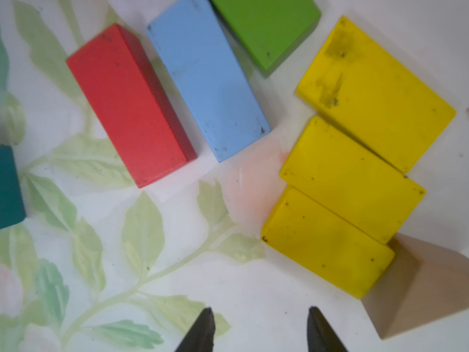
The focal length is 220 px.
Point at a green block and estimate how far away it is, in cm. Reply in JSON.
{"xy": [271, 13], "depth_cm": 8.9}
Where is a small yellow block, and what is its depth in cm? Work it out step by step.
Position in the image: (368, 95)
Edges: (318, 53), (429, 146)
Apparent span = √((429 - 318)² + (146 - 53)²) = 145 px
True span ≈ 6.1 cm
Depth = focal length × true span / apparent span = 220 × 6.1 / 145 = 9.3 cm
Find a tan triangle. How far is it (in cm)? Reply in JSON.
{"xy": [431, 283], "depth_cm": 9.7}
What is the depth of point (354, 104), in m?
0.10
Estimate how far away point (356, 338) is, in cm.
14.0
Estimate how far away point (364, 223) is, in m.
0.11
